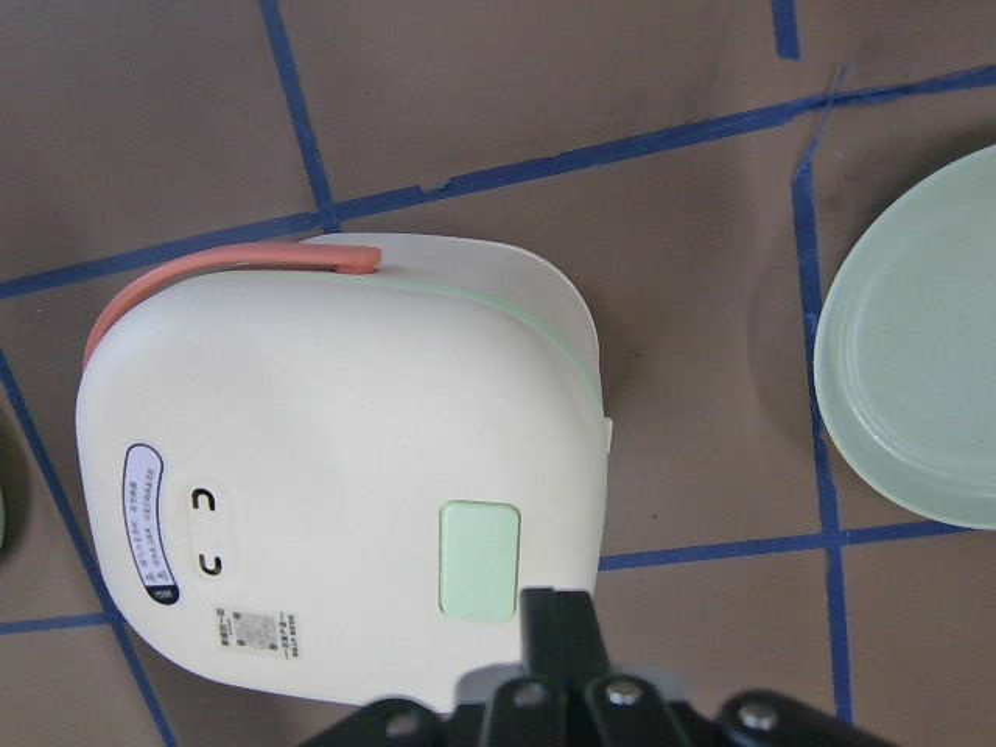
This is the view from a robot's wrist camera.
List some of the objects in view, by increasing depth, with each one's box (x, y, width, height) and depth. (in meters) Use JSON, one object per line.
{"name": "white plastic lunch box", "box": [76, 235, 534, 475], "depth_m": 0.228}
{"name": "light green plate", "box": [814, 146, 182, 383], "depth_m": 0.365}

